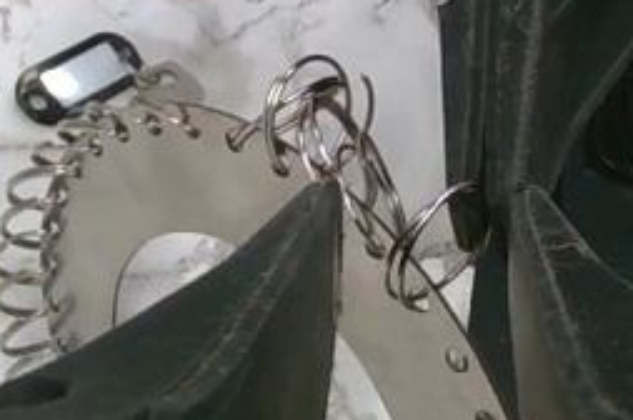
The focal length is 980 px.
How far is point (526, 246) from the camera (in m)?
0.116
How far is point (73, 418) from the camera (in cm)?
6.5
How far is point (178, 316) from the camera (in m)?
0.094
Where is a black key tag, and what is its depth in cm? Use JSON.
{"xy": [93, 71], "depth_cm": 34.3}
